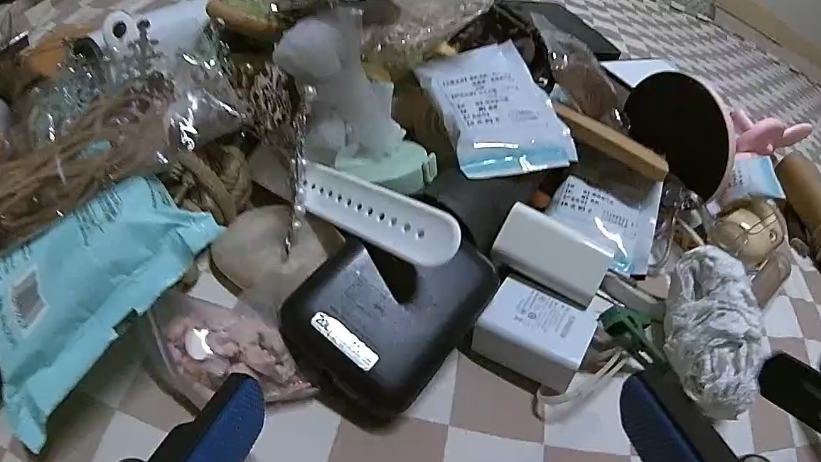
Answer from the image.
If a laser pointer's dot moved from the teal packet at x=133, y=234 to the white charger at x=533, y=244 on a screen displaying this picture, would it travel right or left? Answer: right
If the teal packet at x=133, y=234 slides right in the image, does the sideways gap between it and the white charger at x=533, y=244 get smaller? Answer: yes
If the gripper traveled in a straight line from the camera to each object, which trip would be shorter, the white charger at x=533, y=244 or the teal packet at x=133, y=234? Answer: the teal packet
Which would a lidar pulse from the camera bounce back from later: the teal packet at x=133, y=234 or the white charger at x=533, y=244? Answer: the white charger
